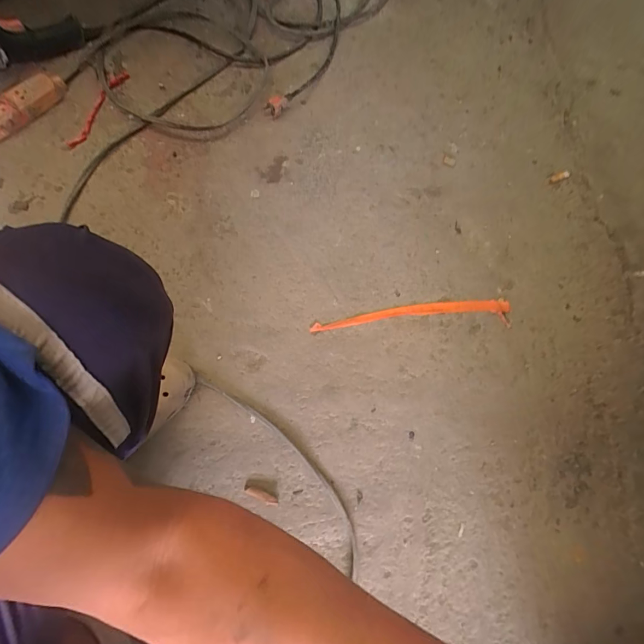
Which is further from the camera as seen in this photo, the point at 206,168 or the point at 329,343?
the point at 206,168

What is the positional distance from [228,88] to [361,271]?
524mm

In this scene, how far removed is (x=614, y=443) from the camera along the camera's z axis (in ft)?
1.849

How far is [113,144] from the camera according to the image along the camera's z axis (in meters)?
0.721

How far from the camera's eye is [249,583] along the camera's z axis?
0.696ft

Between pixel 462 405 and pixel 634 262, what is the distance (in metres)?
0.387

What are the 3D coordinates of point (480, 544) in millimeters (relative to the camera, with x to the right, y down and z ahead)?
(234, 327, 540)

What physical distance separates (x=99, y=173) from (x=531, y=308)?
2.733ft

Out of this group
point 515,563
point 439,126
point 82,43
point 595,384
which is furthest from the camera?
point 82,43

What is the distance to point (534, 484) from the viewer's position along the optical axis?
0.552 metres

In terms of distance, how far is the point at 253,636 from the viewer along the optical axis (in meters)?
0.202

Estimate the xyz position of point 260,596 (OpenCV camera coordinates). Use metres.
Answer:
(-0.035, 0.157, 0.209)

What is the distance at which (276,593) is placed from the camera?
21.0 cm

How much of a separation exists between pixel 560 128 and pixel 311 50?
542 mm

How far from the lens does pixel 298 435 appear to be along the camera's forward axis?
0.571 metres

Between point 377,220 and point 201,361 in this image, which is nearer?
point 201,361

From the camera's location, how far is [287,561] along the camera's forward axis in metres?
0.221

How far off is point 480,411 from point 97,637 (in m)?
0.598

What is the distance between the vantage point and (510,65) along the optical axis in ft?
2.349

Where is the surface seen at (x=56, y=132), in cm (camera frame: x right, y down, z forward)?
(-53.2, -38.1, 73.5)

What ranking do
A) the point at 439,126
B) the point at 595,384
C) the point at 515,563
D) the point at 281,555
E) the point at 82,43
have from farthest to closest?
the point at 82,43 > the point at 439,126 > the point at 595,384 > the point at 515,563 > the point at 281,555

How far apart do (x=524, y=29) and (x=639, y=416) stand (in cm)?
75.4
